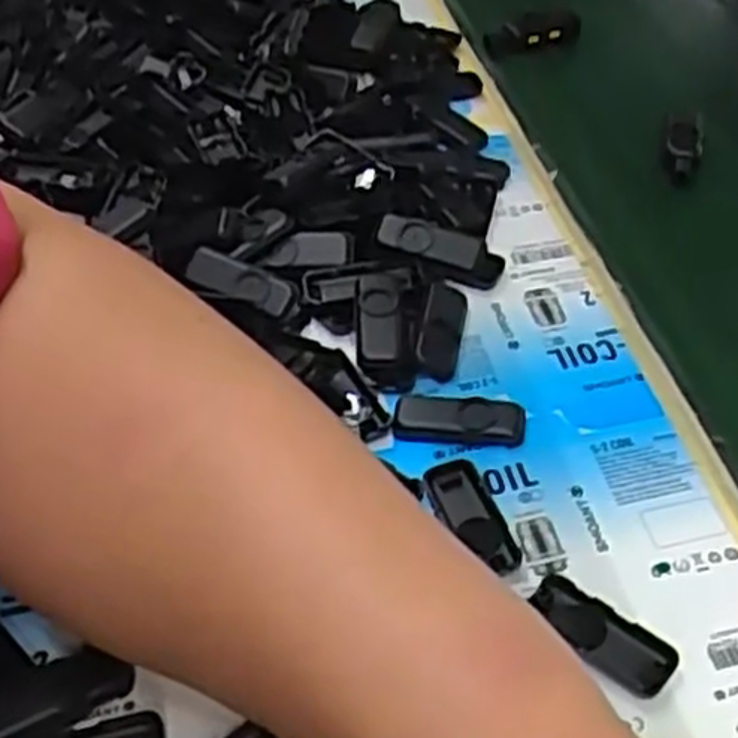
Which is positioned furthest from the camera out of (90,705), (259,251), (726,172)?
(726,172)

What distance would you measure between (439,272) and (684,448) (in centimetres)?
11.9

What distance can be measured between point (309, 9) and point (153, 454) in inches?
14.59

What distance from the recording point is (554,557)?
1.024 feet

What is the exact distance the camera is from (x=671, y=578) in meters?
0.304

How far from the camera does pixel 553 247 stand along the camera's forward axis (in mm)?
421

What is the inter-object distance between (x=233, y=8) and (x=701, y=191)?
0.257 meters

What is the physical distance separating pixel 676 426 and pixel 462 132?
19.7 cm

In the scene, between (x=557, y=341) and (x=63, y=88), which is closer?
(x=557, y=341)

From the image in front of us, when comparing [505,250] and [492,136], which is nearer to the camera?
[505,250]

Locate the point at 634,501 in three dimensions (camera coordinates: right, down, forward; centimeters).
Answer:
(8.8, 4.4, 32.6)

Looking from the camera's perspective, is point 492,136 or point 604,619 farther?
point 492,136

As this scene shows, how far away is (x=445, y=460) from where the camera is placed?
0.341 meters

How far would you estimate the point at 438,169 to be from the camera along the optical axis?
446 millimetres

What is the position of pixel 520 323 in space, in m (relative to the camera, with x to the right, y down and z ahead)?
(0.059, -0.018, 0.390)

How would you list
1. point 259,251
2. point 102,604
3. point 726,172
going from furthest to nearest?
point 726,172 > point 259,251 > point 102,604

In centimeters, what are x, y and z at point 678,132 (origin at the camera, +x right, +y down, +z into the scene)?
(15.0, -11.4, 48.0)

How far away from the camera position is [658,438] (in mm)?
343

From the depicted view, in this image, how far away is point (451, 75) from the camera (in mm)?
512

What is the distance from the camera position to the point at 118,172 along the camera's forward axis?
1.400 ft

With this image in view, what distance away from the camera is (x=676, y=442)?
0.341 m

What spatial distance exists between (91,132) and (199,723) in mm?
271

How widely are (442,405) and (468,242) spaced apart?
0.287ft
